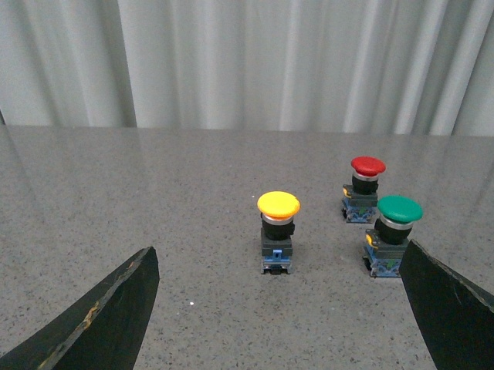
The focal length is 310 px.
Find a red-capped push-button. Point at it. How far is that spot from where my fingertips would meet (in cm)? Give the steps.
Where the fingertips would meet: pixel (278, 245), depth ≈ 10.2 cm
Red-capped push-button: pixel (367, 166), depth ≈ 34.7 cm
Ahead = object depth - fingertip depth = 34.7 - 10.2 = 24.5 cm
Right of the fingertips ≈ 12.6 cm
Down from the fingertips ≈ -4.5 cm
Total distance = √(ahead² + right² + down²) = √(24.5² + 12.6² + (-4.5)²) = 27.9 cm
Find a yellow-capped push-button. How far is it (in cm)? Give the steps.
Position in the image: (276, 204)
Opposite edges: (258, 205), (299, 205)
Size in the image = 299 - 258 = 41 px
Actual size ≈ 3.7 cm
Distance from the camera = focal length · actual size / size in the image = 310 · 3.7 / 41 = 28.0 cm
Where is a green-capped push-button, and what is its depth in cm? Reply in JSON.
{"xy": [398, 208], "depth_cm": 27.3}
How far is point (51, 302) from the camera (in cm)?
26.8
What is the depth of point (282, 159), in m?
0.550
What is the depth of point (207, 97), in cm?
64.8
